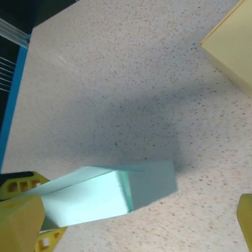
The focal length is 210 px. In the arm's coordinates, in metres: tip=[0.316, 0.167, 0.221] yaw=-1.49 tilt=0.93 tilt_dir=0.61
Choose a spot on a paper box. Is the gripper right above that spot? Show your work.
Paper box: pixel (109, 193)
Where the gripper would land: (234, 196)
Offset right in the image ≈ -0.073 m
Offset up in the image ≈ 0.005 m
Image right, in the arm's axes = (cos(yaw), sin(yaw)) = (cos(-1.49), sin(-1.49)) = (0.081, -0.997)
Image up, in the arm's axes = (-sin(yaw), cos(yaw)) = (0.997, 0.081)
Move = offset right × image right + offset up × image up = -0.073 × (0.081, -0.997) + 0.005 × (0.997, 0.081) = (-0.001, 0.073) m
Goal = tip + move = (0.316, 0.167) + (-0.001, 0.073) = (0.315, 0.240) m
Length of the move = √((-0.001)² + 0.073²) = 0.073 m
Lined up (within 0.02 m)? 0.073 ≥ 0.02, so no
